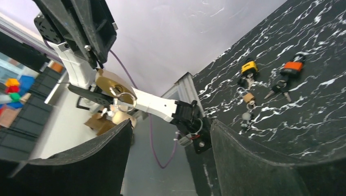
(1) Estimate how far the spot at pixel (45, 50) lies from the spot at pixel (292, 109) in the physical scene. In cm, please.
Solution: 84.5 cm
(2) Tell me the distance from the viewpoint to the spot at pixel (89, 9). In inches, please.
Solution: 7.1 in
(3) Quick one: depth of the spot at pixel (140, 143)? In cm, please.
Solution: 89.1 cm
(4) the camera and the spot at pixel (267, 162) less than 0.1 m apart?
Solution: yes
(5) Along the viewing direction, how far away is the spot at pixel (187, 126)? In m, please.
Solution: 0.592 m
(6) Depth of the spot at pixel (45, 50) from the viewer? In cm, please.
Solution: 65.3 cm
